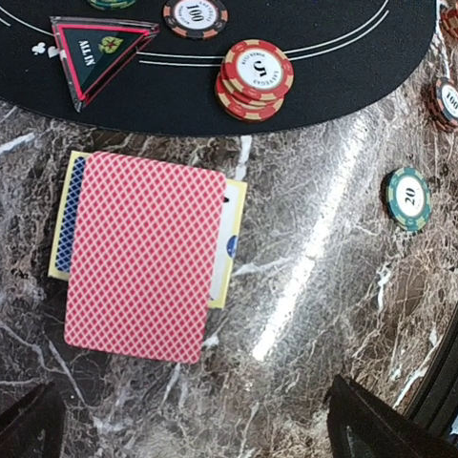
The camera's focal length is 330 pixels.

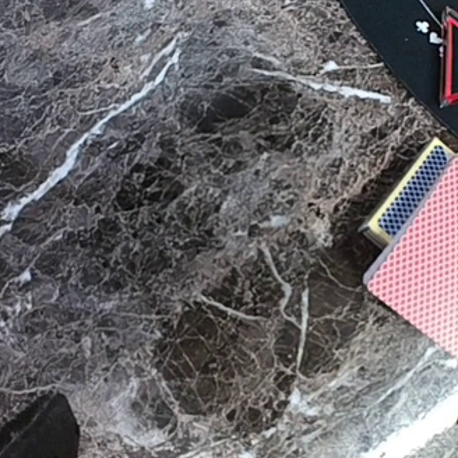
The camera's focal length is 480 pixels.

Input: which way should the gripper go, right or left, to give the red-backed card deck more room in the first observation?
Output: Right.
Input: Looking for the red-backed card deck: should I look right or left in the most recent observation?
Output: Right.
